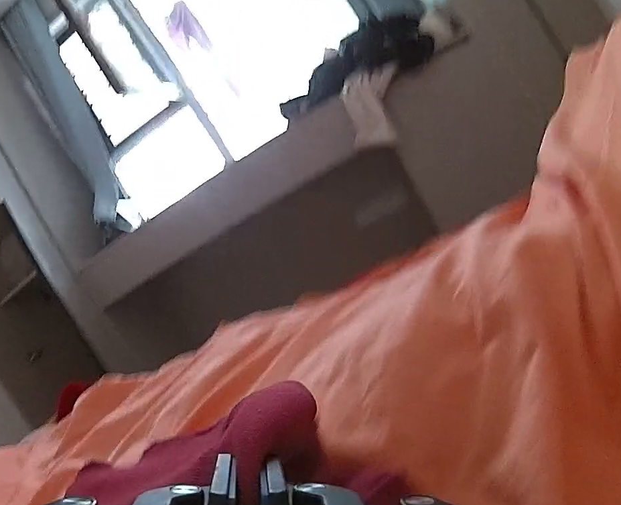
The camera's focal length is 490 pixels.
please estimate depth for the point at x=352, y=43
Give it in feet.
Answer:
5.7 feet
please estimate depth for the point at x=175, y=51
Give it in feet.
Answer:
8.7 feet
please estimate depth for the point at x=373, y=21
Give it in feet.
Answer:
5.7 feet
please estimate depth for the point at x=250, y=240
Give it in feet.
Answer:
7.8 feet
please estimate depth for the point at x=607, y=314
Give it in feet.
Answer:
0.8 feet
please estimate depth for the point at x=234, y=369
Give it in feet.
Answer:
2.0 feet
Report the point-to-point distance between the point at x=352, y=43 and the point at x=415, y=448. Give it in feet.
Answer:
5.7 feet
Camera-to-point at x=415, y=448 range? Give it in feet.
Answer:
0.9 feet
